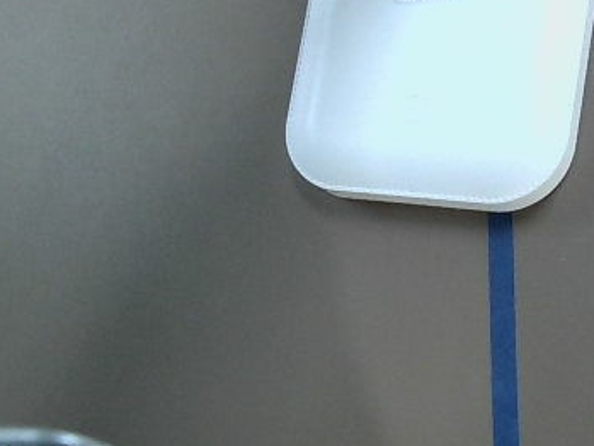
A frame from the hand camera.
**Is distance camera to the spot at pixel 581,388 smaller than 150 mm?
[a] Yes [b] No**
b

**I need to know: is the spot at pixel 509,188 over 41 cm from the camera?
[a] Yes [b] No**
b

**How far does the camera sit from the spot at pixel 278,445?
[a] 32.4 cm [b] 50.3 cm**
a

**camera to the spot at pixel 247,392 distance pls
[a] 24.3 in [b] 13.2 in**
b

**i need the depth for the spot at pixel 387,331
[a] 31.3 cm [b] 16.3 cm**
a

